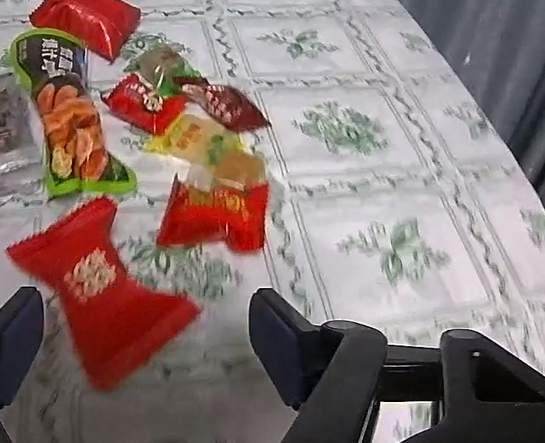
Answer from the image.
Range to the surface at column 478, row 17?
Options: 60.3 centimeters | 118.3 centimeters
=> 118.3 centimeters
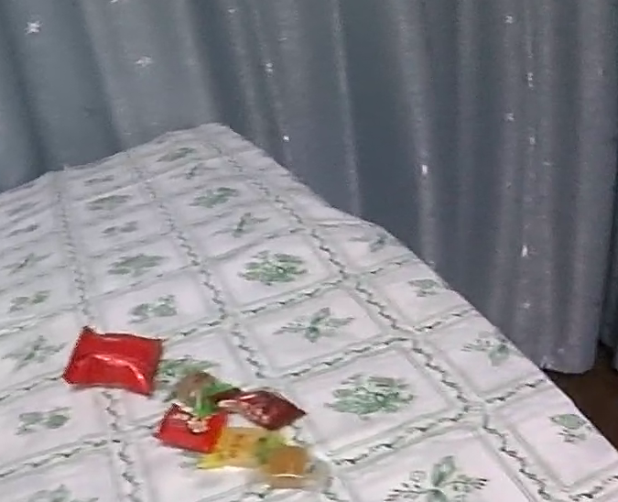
Range to the surface at column 317, row 129?
Options: 204.7 centimeters | 113.7 centimeters
=> 113.7 centimeters
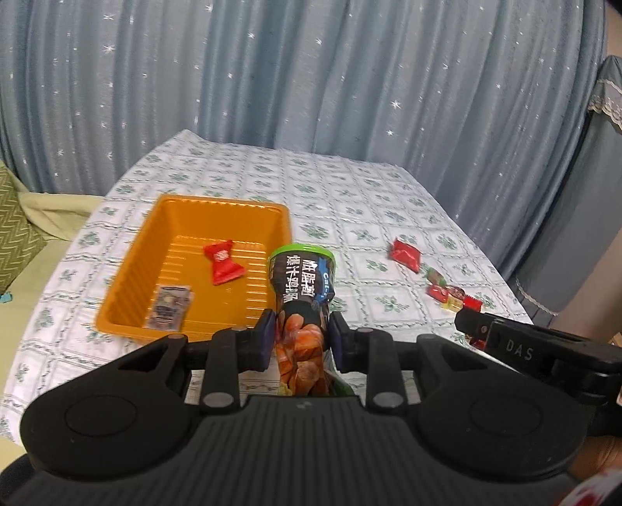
Range to the surface at column 440, row 37?
Options: 41.5 centimeters | 70.6 centimeters | 24.4 centimeters
=> 70.6 centimeters
